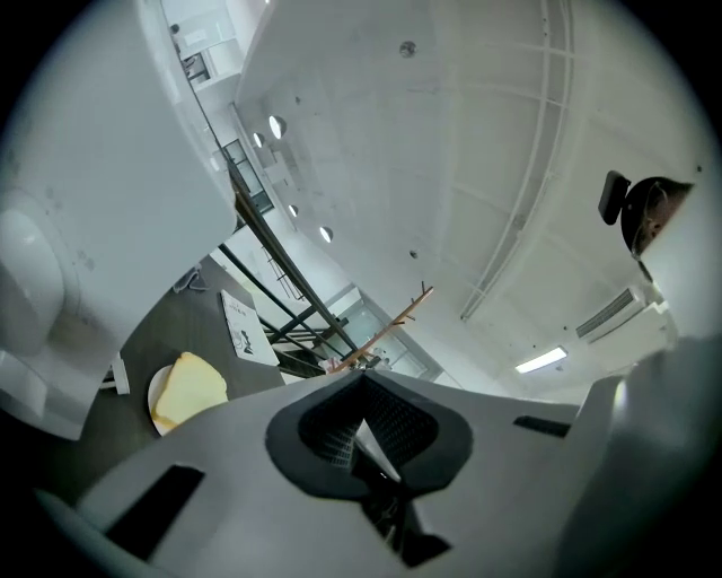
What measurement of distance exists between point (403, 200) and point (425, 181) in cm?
71.0

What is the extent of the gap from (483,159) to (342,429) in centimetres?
288.8

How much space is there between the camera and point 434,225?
10.020ft

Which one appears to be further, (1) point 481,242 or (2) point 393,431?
(1) point 481,242

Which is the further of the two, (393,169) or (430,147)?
(393,169)

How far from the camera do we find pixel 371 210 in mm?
4091

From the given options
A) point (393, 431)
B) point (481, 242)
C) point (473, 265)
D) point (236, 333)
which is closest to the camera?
point (393, 431)

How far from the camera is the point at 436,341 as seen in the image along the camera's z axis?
3.693m

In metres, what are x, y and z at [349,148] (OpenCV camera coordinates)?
(-0.244, -3.109, 3.123)

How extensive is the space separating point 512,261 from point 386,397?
2.958m

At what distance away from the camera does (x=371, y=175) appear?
3.315 m

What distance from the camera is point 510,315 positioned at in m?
2.719

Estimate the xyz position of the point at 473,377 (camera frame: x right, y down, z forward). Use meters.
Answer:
(2.504, 1.953, 3.139)

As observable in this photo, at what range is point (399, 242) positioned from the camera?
13.674ft

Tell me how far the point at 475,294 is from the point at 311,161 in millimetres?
5336

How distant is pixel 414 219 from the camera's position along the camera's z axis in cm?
335.7

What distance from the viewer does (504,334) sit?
120.18 inches

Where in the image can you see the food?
(188, 388)
